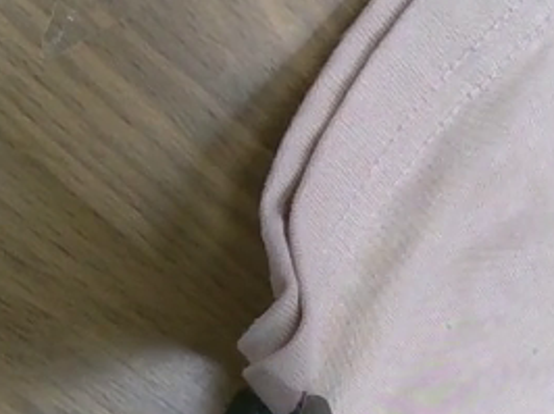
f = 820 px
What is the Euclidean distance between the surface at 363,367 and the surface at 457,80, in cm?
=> approx. 6 centimetres
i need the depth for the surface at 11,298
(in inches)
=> approx. 6 inches
